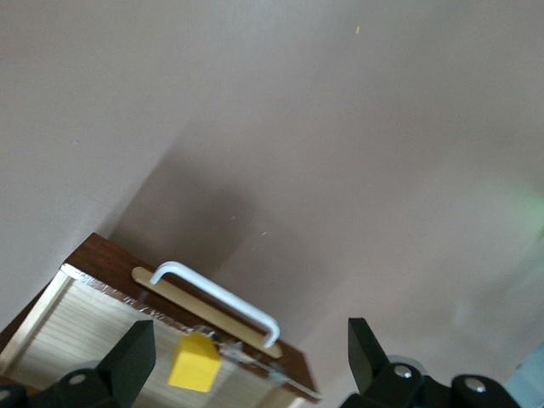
<question>distance left right from fingers to the yellow block? Round it.</question>
<answer>Close to 3 inches left.</answer>
<question>distance left right from fingers to the white handle? Round it.</question>
<answer>Close to 4 inches left.</answer>
<question>How far must the end effector move forward until its tips are level with the yellow block? Round it.</question>
<answer>Roughly 7 inches.</answer>
